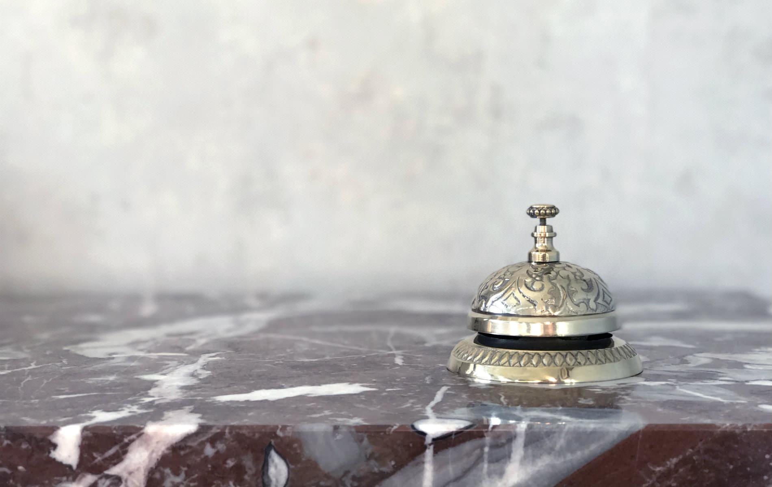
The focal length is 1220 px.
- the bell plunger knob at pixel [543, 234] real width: 0.012m
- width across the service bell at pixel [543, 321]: 0.081m
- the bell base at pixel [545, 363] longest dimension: 0.088m
